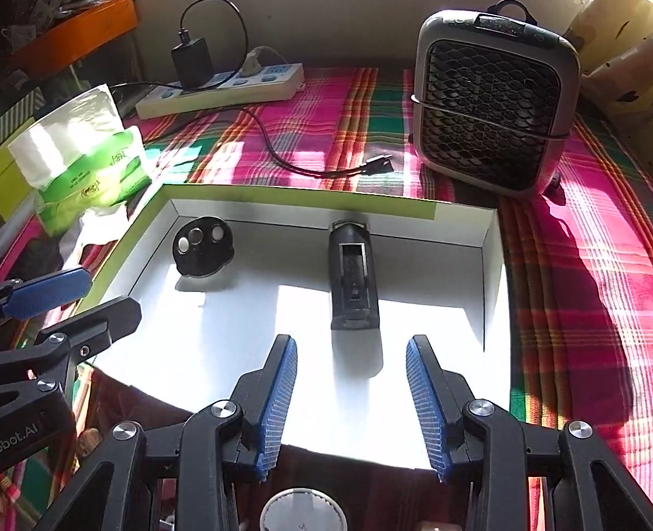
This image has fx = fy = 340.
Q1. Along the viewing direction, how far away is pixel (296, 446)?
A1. 14.9 centimetres.

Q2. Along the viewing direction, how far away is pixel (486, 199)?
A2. 23.6 centimetres.

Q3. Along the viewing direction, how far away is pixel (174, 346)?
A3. 19.0 centimetres.

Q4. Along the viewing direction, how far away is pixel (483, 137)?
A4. 20.5 centimetres.

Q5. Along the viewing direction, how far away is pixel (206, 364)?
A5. 18.1 centimetres.

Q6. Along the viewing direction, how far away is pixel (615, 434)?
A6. 11.9 centimetres.

